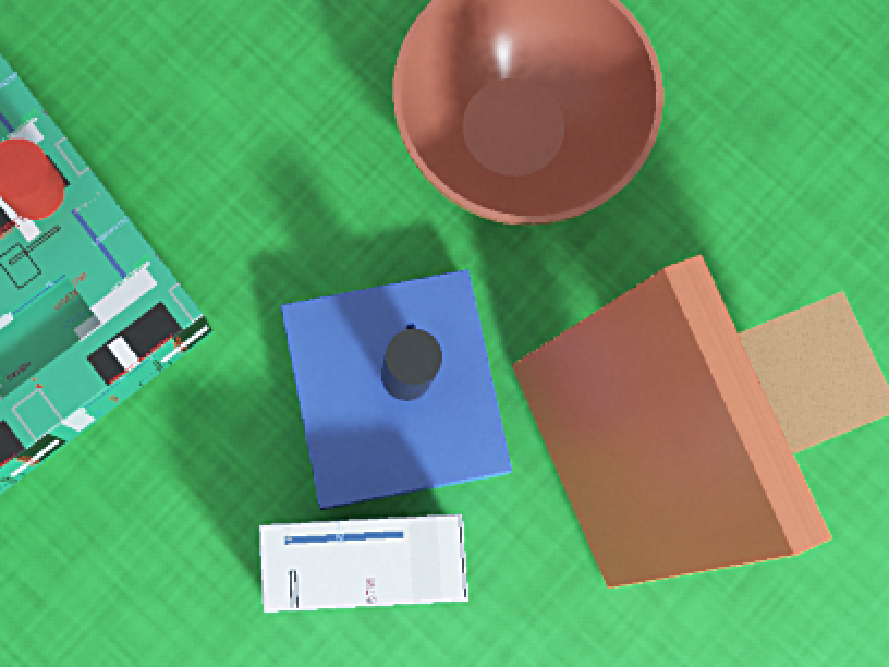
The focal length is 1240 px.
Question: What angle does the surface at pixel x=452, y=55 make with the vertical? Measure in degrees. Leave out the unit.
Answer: 43

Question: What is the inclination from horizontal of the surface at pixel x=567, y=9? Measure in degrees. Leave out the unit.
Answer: 62

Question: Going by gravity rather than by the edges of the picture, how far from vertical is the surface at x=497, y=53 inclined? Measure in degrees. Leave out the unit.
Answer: 50

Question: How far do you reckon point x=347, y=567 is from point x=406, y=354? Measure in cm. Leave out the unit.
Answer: 10

